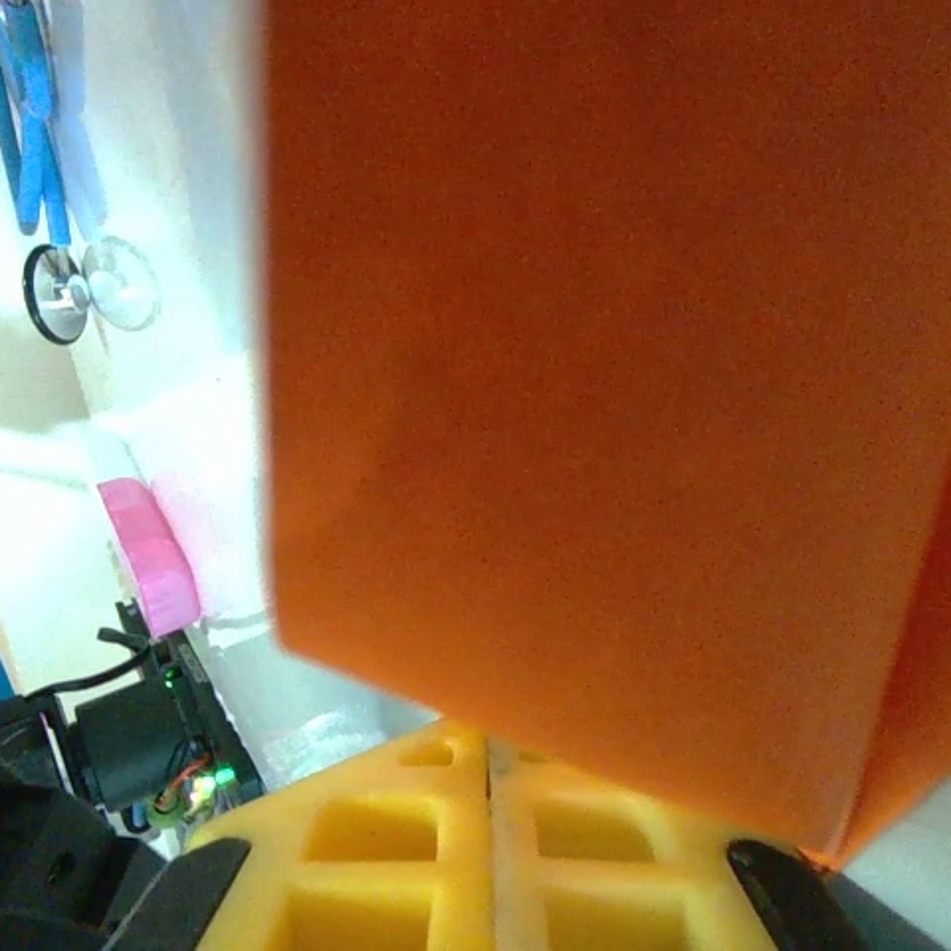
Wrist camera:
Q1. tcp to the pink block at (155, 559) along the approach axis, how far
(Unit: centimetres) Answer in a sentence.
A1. Along the tool axis, the pink block at (155, 559) sits beyond the tool tip by 22.2 centimetres.

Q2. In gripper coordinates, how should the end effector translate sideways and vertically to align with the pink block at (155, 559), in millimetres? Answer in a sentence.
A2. Move the gripper 148 millimetres to the left and 117 millimetres down.

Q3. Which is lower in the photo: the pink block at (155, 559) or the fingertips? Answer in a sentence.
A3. In the photo, the fingertips appear lower than the pink block at (155, 559).

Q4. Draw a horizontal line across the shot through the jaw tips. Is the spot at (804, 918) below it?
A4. Yes.

